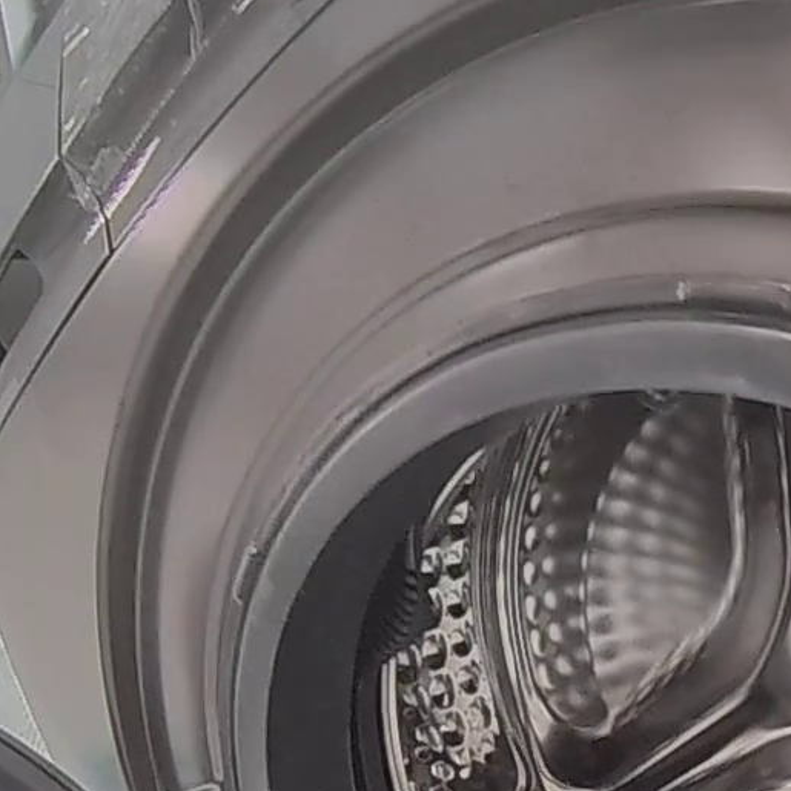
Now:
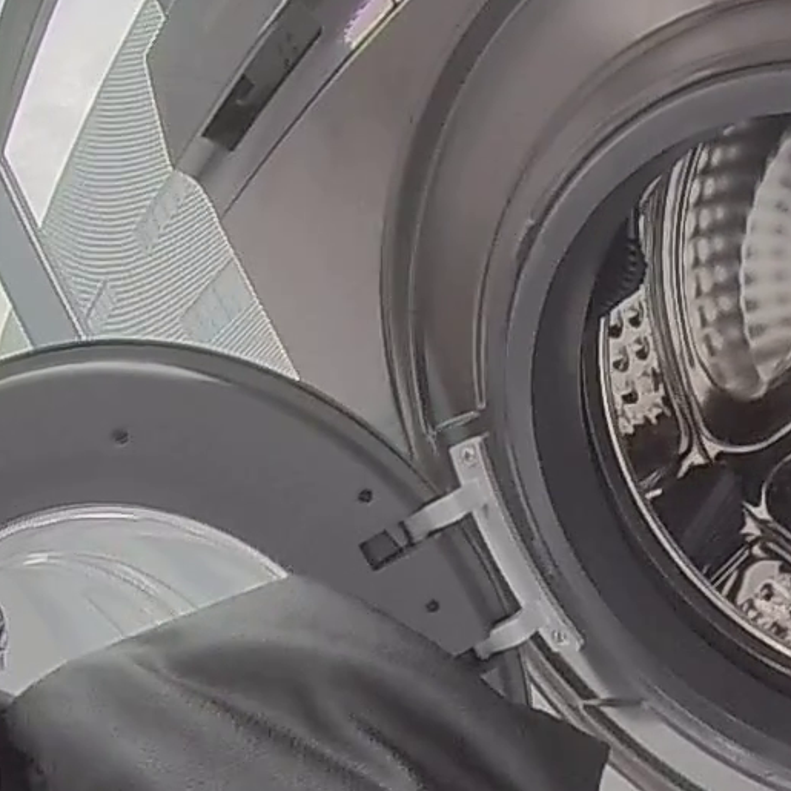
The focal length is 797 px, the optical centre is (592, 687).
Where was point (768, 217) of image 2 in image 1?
[620, 529]
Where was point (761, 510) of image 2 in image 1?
out of view
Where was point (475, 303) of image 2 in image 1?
[208, 646]
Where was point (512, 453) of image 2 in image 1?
out of view
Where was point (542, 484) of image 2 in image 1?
out of view
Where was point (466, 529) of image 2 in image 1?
out of view
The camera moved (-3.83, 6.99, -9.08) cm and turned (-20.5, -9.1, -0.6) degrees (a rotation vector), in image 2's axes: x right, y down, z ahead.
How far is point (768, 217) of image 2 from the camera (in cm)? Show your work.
In image 1: (620, 529)
Lens distortion: too large to triangulate
Estimated depth ≈ 52.4 cm
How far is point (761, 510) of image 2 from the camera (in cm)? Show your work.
In image 1: out of view, so can't triangulate
Estimated depth ≈ 66.8 cm
